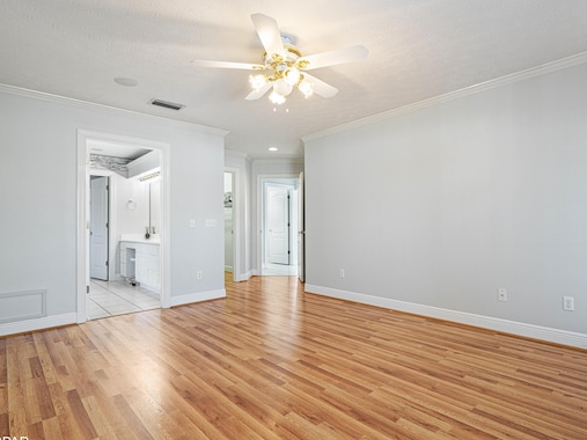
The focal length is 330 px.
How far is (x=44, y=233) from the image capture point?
12.9 ft

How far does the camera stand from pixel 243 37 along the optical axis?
262 cm

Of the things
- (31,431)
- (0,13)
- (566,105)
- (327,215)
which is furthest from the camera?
(327,215)

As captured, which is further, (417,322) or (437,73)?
(417,322)

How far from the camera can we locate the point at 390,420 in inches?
75.0

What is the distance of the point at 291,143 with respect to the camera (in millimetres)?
6001

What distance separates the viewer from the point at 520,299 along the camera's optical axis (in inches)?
125

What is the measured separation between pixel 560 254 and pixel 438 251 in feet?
3.99

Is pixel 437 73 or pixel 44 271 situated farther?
pixel 44 271

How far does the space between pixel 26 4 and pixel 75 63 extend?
84cm

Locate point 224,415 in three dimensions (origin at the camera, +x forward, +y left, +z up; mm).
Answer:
(2049, 419, -1201)

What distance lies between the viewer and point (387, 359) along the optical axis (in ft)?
9.12

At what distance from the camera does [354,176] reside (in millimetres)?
4879

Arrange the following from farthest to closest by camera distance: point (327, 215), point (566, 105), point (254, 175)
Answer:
point (254, 175), point (327, 215), point (566, 105)

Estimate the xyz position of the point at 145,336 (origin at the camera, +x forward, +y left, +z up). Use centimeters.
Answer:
(356, 155, -123)

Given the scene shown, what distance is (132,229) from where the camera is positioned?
7.26 meters

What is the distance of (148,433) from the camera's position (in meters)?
1.90

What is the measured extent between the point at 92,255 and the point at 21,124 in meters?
4.15

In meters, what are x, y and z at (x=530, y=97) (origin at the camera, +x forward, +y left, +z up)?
(3.11, -2.41, 1.24)

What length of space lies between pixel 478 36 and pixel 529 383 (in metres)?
2.71

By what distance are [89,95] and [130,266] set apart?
3.81 meters

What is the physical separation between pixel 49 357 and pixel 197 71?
2.96 m
